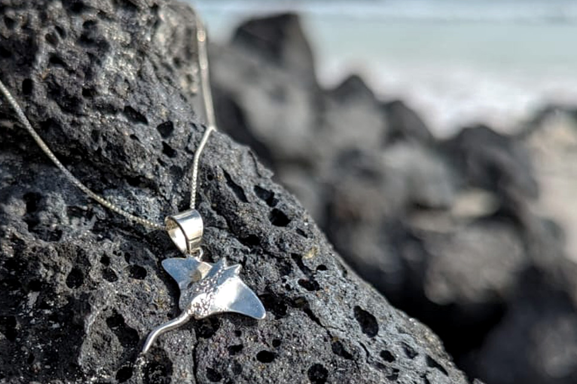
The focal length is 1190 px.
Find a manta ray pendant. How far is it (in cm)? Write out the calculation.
Position in the image: (202, 280)
Opposite edges: (173, 215), (216, 313)
Apparent size = sqrt((216 - 173)**2 + (313 - 215)**2) = 107 px
Physical size ~ 1.9 cm
Depth = focal length * physical size / apparent size = 1190 * 1.9 / 107 = 21.1 cm
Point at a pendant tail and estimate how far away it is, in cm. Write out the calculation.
Position in the image: (164, 329)
Opposite edges: (140, 353), (187, 313)
Apparent size = sqrt((187 - 140)**2 + (353 - 313)**2) = 62 px
Physical size ~ 1.1 cm
Depth = focal length * physical size / apparent size = 1190 * 1.1 / 62 = 21.1 cm
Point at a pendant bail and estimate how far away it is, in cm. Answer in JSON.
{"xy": [186, 231], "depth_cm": 21.4}
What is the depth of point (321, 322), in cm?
20.8
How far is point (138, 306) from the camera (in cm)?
20.9
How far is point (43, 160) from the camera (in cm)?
22.9
